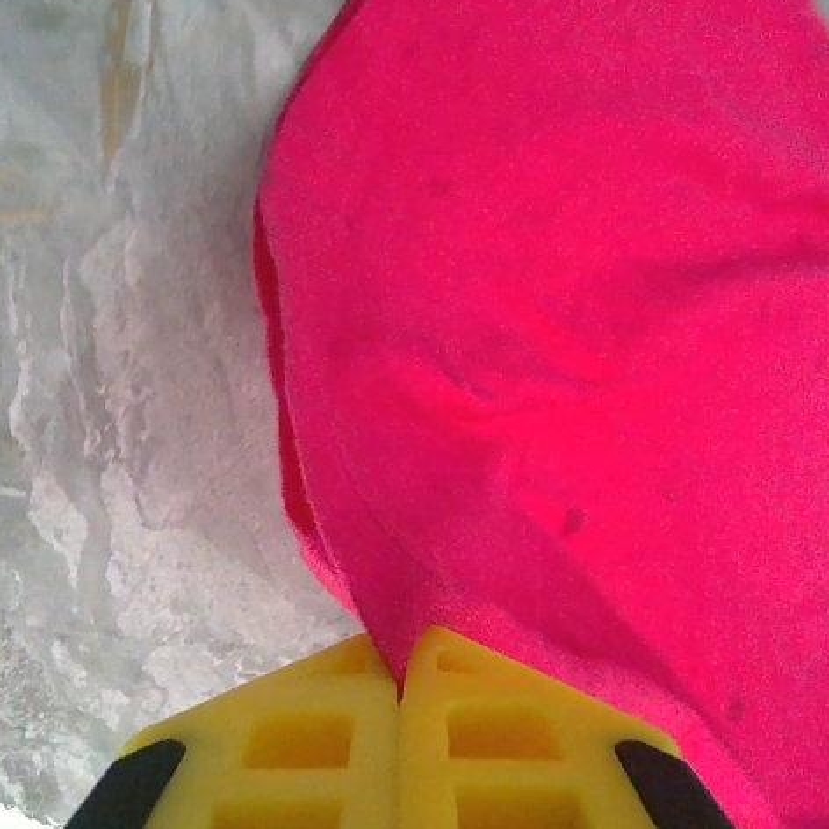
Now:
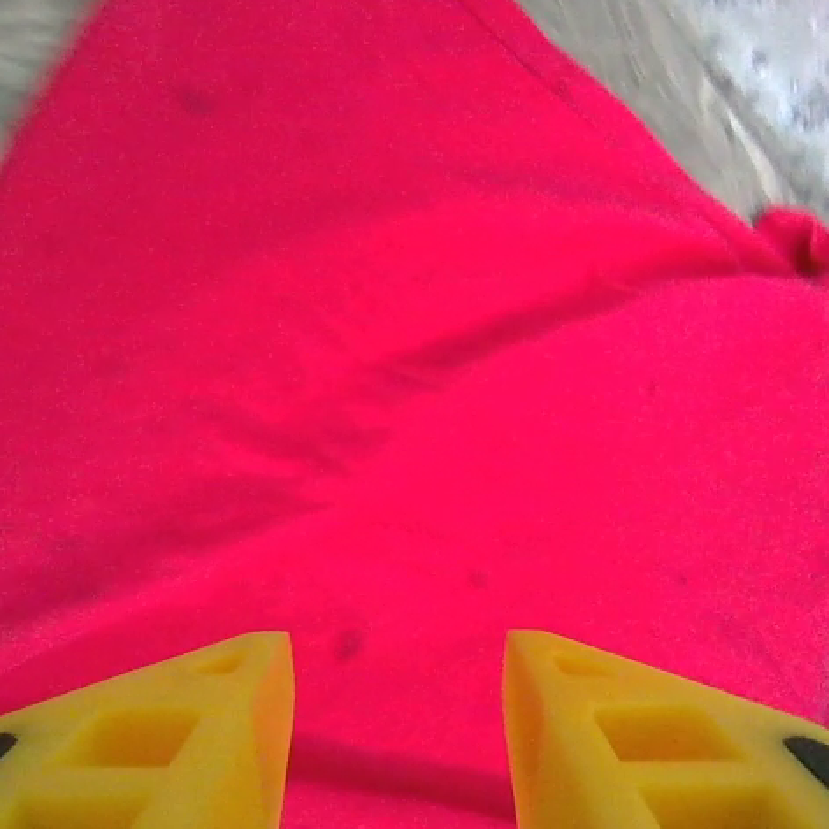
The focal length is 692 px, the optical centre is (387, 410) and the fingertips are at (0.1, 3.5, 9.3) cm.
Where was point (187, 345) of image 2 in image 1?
[499, 193]
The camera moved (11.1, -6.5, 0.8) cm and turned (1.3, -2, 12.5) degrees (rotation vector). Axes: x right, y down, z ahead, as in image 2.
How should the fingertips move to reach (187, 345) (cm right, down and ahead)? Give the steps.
Same point in image 1: (499, 193)
Lens distortion: small
Without the rotation = (499, 193) rotated by (-1.3, 2, -12.5) degrees = (475, 187)
Parallax in x = 475 - 187 = 288 px
Pixels from centre = 475 - 387 = 88 px
Depth = (focal length × move right - pixels from centre × move ahead) / parallax = (692 × 11.1 - 88 × 0.8) / 288 = (7681.2 - 70.4) / 288 = 7610.8 / 288 = 26.4 cm
Right of the camera = (x - centre x) × depth / focal length = (187 - 387) × 26.4 / 692 = -7.6 cm
Down from the camera = (y - centre y) × depth / focal length = (345 - 410) × 26.4 / 692 = -2.5 cm
Offset = (right, down, depth) - fingertips = (-7.6, -2.5, 26.4) - (0.1, 3.5, 9.3) = (-7.7, -6.0, 17.1) cm
Would closing now pinch that exact spot? no
